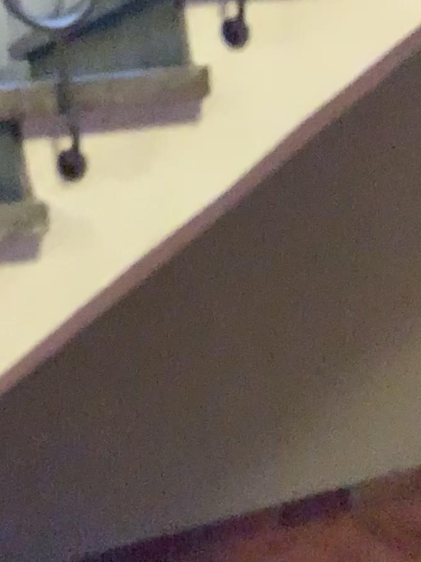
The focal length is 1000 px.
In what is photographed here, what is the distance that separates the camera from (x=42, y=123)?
1537 mm

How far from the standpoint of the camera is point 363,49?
1698 mm

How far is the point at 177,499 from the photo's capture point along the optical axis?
3592 millimetres

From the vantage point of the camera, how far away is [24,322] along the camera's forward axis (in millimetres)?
1580

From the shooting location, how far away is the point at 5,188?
2.30m

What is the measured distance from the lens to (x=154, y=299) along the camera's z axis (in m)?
3.46

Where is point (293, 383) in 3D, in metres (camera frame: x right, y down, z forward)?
(0.31, 0.38, 3.68)

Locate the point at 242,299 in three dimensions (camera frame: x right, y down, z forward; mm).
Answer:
(115, 67, 3578)

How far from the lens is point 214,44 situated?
64.7 inches

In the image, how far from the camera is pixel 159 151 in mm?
1613

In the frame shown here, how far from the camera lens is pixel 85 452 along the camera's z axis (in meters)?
3.43
